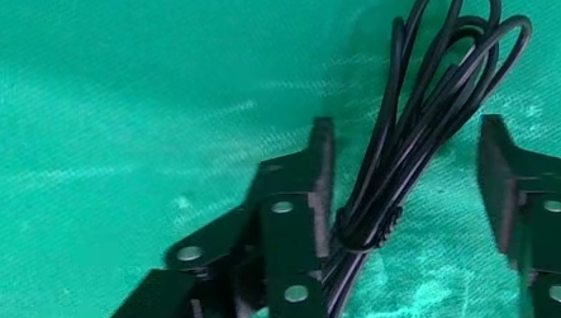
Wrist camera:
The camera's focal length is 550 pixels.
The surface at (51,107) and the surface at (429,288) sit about 11.8 cm from each other.
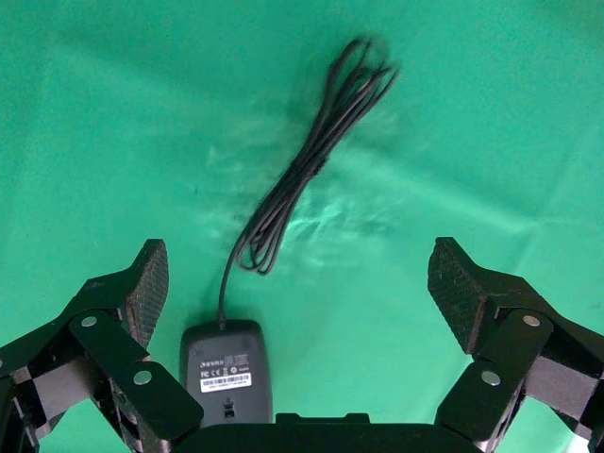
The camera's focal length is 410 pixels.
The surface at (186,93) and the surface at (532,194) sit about 24.2 cm from each other.
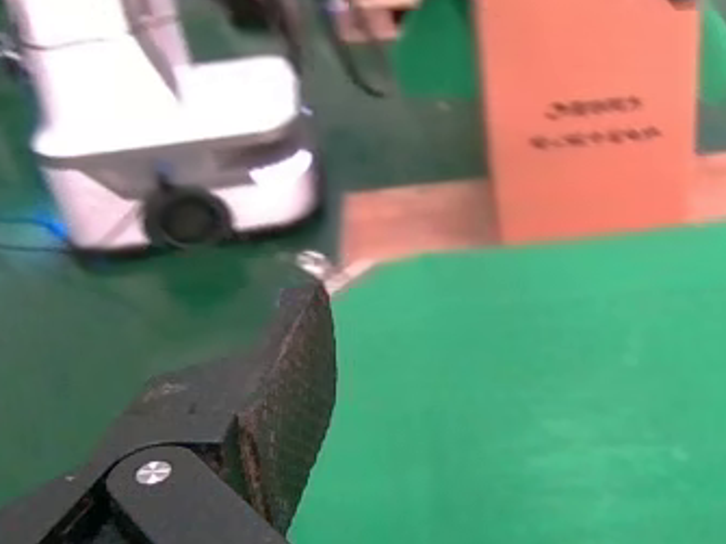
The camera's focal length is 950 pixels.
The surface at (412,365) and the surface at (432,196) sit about 128.0 cm from each other.
